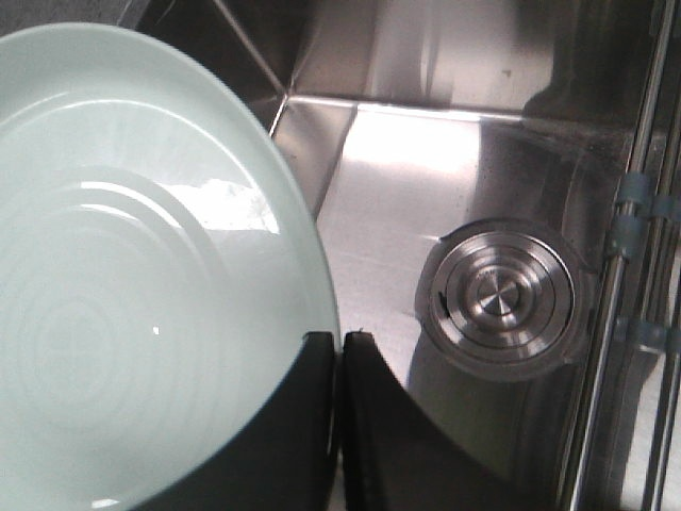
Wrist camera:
Distance, point (280, 274) to point (65, 205) (millimeters)?
78 millimeters
Could you work out the distance between the plate at pixel (128, 286) and point (635, 463) (millimeters)?
368 millimeters
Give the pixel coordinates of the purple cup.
not in view
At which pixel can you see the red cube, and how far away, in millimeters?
no red cube visible
How much greater is the camera distance to point (428, 124) than to point (379, 375) (millimeters)?
427 millimeters
